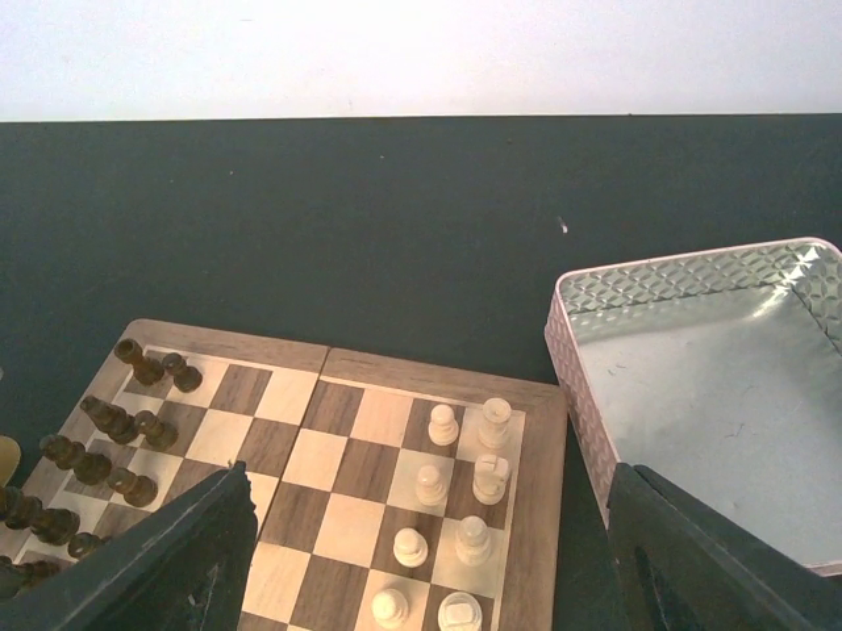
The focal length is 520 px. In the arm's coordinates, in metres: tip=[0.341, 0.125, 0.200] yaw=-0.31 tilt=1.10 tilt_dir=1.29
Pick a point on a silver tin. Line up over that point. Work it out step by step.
Silver tin: at (711, 396)
Going straight down, the gripper lands at: (447, 596)
Offset right in the image ≈ 0.158 m
Offset up in the image ≈ 0.115 m
Image right, in the arm's axes = (cos(yaw), sin(yaw)) = (cos(-0.31), sin(-0.31)) = (0.952, -0.305)
Image up, in the arm's axes = (-sin(yaw), cos(yaw)) = (0.305, 0.952)
Move = offset right * image right + offset up * image up = 0.158 * (0.952, -0.305) + 0.115 * (0.305, 0.952) = (0.185, 0.061) m
Target = tip + move = (0.341, 0.125) + (0.185, 0.061) = (0.526, 0.186) m
Distance to move = sqrt(0.185^2 + 0.061^2) = 0.195 m
Already lined up (within 0.02 m)? 0.195 >= 0.02, so no
